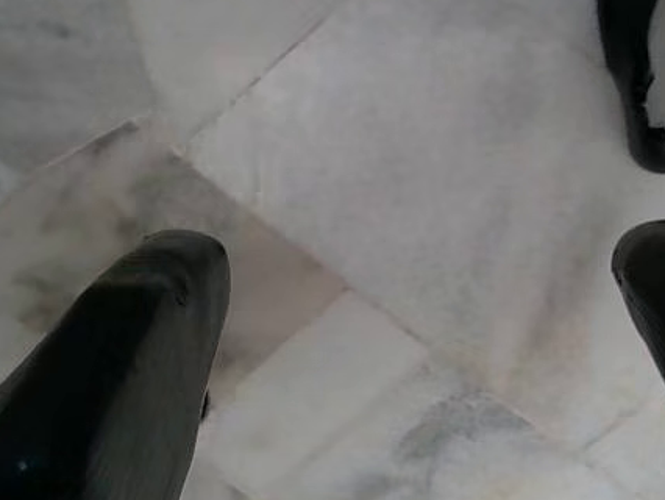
The camera sees the surface at x=25, y=163 at a depth of 75 cm.
The distance from the camera to the surface at x=220, y=421 is 77 cm.
The distance between the lens and the surface at x=202, y=127 is 67 cm.
